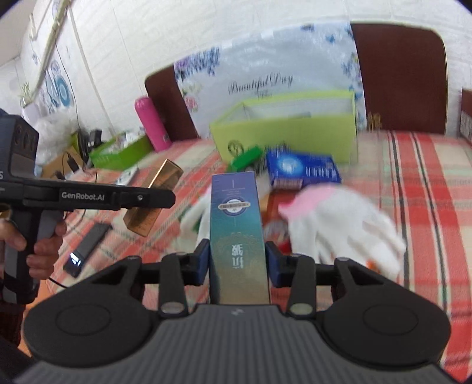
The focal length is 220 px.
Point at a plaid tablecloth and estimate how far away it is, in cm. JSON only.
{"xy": [419, 177], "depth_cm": 25.4}
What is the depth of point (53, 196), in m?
0.111
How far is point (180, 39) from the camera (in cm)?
49.9
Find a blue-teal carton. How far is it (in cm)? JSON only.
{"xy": [236, 233], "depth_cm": 13.3}
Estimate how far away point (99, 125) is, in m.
0.950
